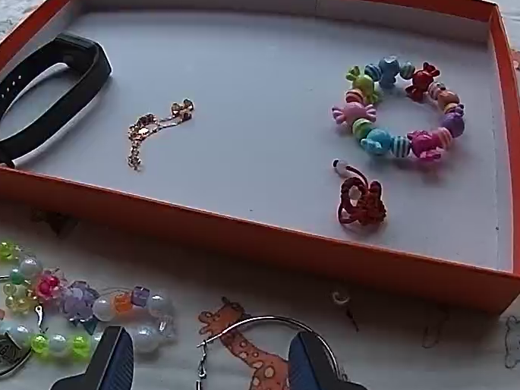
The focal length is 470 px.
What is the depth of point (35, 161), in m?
0.238
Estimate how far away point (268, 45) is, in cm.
26.2
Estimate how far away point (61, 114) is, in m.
0.237
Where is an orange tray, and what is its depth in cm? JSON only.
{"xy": [206, 224], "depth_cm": 16.7}
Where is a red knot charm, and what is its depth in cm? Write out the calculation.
Location: (361, 202)
Edges: (359, 171), (362, 227)
Span in the image = √((362 - 359)² + (227 - 171)²) = 56 px
Physical span ≈ 2.3 cm
Depth = focal length × physical span / span in the image = 470 × 2.3 / 56 = 19.3 cm
